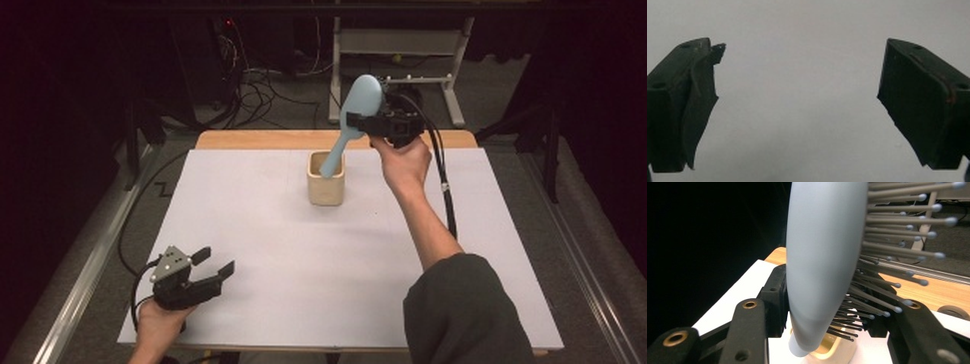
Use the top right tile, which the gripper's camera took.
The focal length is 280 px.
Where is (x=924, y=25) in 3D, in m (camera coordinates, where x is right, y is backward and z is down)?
(0.094, -0.236, -0.054)

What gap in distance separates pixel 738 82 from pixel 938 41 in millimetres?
157

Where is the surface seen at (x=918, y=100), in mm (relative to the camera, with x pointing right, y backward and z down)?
(34, -90, 3)

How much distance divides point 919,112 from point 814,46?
0.387 ft

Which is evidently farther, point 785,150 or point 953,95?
point 785,150

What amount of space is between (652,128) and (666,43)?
0.394 ft

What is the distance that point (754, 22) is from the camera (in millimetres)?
202

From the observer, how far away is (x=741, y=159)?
13.8cm

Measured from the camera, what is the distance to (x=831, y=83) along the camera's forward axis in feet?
0.588

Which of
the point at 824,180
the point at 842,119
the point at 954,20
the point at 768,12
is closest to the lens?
the point at 824,180

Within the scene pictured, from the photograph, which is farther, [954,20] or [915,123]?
[954,20]

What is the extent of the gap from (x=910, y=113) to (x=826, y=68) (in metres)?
0.097

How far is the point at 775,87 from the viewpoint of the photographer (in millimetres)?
169

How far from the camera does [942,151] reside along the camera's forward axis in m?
0.084

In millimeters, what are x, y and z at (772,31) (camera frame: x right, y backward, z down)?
(-26, -199, -42)

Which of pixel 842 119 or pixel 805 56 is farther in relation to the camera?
pixel 805 56

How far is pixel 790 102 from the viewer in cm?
16.5

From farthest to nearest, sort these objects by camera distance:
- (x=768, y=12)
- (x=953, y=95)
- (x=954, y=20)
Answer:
(x=954, y=20) → (x=768, y=12) → (x=953, y=95)

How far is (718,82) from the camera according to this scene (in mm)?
164

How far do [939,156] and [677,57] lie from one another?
8.5cm

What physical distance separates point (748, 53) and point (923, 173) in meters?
0.123

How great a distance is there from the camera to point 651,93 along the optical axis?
0.231 feet

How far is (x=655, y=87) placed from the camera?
7.2 cm
